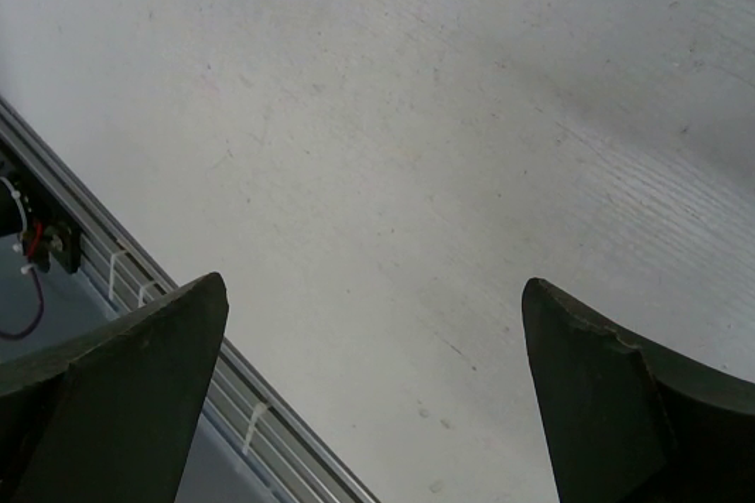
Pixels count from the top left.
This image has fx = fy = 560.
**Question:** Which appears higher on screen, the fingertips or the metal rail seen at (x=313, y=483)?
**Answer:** the fingertips

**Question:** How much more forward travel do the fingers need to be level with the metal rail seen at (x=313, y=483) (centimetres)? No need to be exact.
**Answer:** 4 centimeters

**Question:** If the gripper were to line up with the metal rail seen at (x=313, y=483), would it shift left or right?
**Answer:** left

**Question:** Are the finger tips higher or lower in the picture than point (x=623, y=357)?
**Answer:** higher

